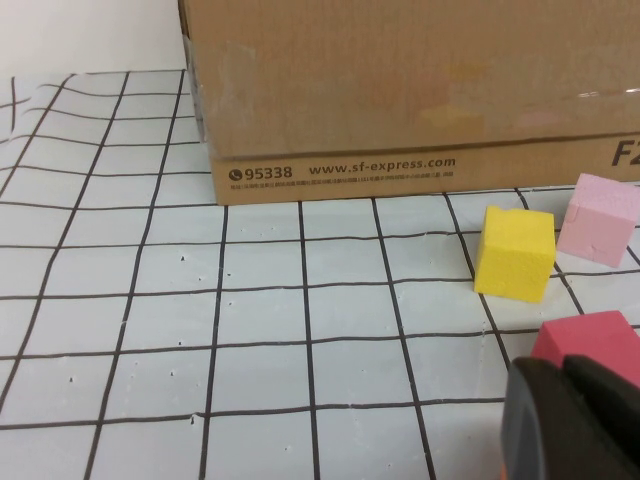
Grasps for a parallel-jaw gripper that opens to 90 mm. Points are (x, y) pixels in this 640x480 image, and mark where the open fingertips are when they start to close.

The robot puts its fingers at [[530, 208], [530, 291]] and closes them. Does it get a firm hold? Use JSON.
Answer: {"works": false, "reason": "blocked"}

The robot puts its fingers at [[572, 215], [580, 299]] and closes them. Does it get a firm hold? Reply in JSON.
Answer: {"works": false, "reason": "misses"}

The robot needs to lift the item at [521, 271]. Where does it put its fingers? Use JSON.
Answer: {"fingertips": [[457, 256], [563, 275]]}

